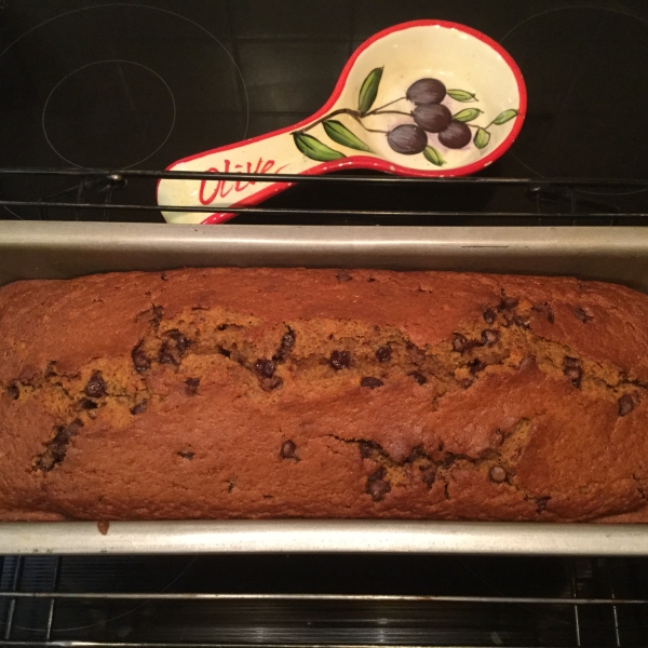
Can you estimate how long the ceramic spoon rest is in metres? Roughly 0.240 meters.
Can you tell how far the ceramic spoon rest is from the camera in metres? Approximately 0.541 meters.
